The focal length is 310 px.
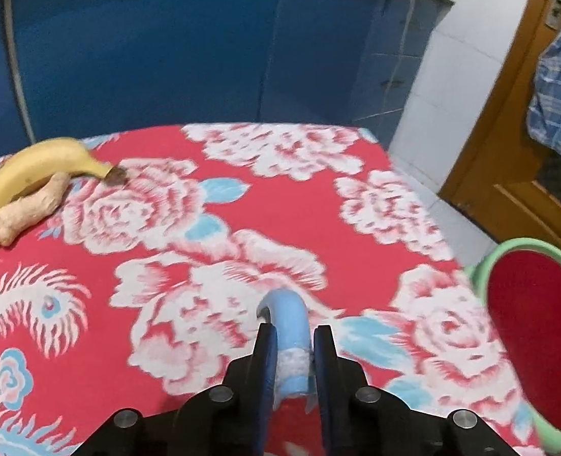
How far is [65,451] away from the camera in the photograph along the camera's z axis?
9.9 cm

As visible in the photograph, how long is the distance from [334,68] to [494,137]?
66.6 cm

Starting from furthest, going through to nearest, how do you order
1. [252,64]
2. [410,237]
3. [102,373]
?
[252,64], [410,237], [102,373]

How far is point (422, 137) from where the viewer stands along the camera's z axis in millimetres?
1191

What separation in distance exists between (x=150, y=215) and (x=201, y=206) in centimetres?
3.9

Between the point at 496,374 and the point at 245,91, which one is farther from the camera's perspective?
the point at 245,91

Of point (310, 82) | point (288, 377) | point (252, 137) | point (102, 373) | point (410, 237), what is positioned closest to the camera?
point (288, 377)

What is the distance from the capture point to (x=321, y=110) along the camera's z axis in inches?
32.54

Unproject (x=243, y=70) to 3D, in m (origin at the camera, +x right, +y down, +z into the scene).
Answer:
(-0.076, -0.316, 0.570)

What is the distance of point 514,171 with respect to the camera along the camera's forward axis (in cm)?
91.2

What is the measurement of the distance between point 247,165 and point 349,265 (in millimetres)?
128

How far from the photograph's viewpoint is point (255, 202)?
0.240 meters

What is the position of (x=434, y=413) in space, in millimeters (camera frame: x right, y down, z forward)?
(87, 104, 140)

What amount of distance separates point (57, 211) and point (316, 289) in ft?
0.698

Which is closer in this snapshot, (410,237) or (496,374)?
(496,374)

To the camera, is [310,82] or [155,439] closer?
[155,439]

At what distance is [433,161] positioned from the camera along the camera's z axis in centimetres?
120.6

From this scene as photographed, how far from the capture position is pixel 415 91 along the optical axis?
3.636 ft

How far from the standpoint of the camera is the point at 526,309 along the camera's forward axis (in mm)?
324

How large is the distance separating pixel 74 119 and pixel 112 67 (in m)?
0.098

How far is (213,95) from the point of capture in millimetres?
566

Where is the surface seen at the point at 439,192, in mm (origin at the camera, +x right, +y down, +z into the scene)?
(676, -160, 1217)

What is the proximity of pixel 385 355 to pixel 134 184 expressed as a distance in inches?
8.89
